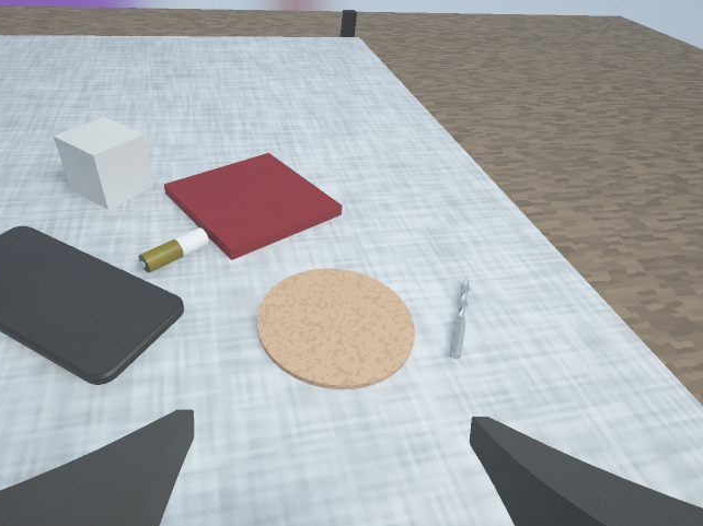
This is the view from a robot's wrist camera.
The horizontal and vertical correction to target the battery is 10 cm to the left and 3 cm up.
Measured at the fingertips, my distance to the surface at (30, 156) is 43 cm.
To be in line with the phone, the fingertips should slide 16 cm to the left.
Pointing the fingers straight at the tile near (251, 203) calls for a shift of 5 cm to the left and 7 cm up.
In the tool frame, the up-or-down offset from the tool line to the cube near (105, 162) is 10 cm up.
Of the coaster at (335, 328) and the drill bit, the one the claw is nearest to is the coaster.
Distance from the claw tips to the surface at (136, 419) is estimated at 14 cm.
